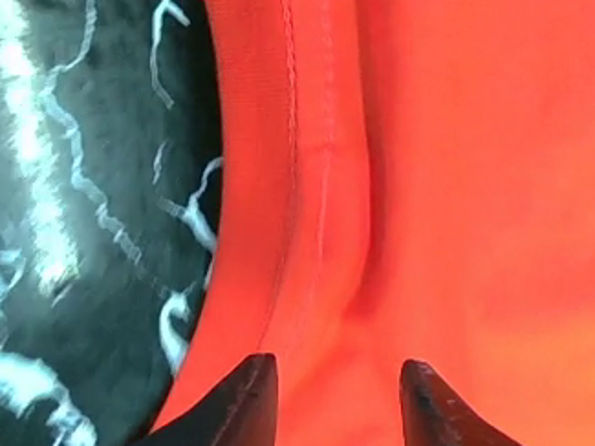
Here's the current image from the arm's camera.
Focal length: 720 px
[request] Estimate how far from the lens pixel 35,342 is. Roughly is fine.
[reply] 19 centimetres
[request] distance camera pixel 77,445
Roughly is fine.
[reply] 20 centimetres
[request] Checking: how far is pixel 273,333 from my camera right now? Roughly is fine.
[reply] 18 centimetres
